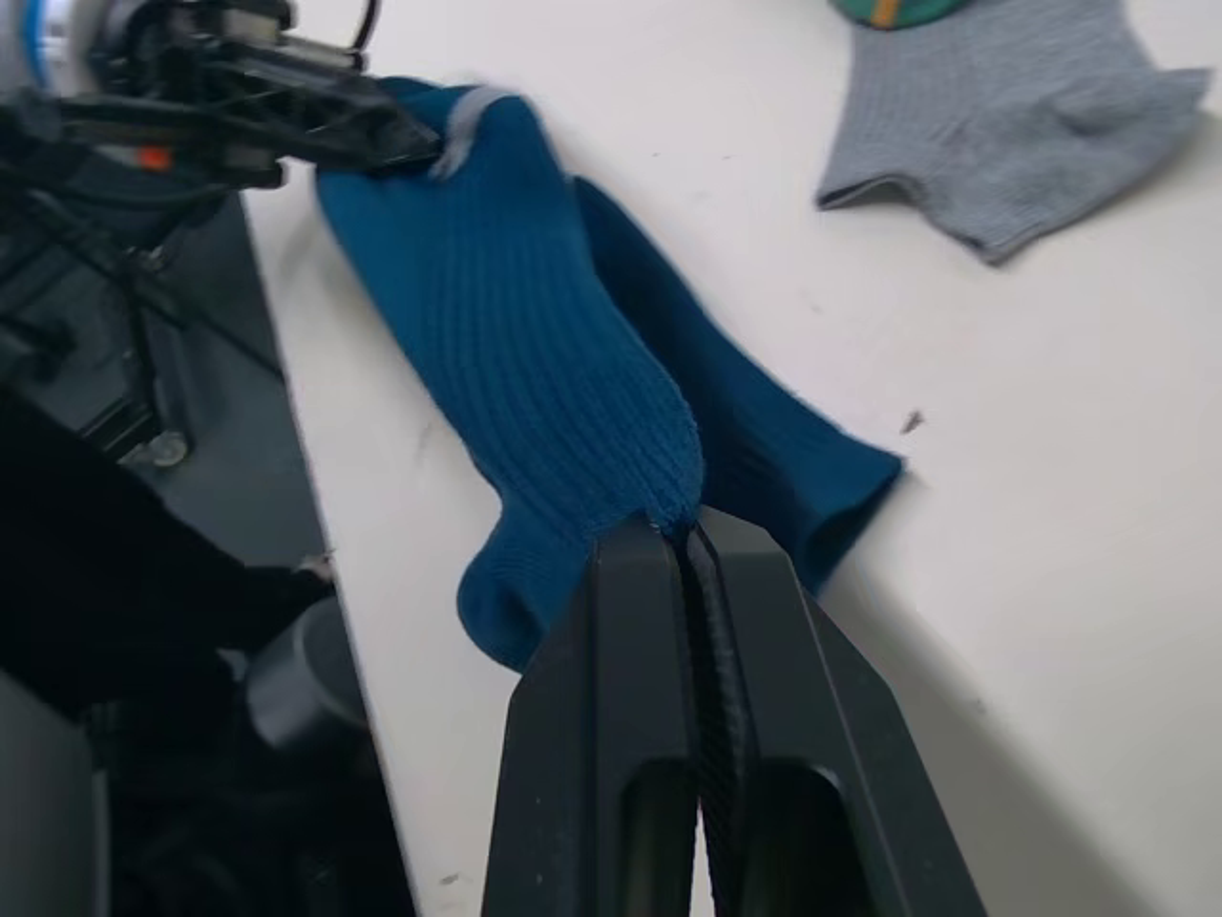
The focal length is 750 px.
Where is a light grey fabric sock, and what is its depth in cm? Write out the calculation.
Location: (1012, 113)
Opposite edges: (853, 87), (1166, 156)
Apparent span = sqrt((1166 - 853)^2 + (156 - 87)^2) = 321 px
Actual span ≈ 9.3 cm
Distance = focal length * actual span / apparent span = 750 * 9.3 / 321 = 21.7 cm
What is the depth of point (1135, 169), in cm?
18.4
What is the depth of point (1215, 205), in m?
0.179
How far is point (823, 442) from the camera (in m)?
0.175
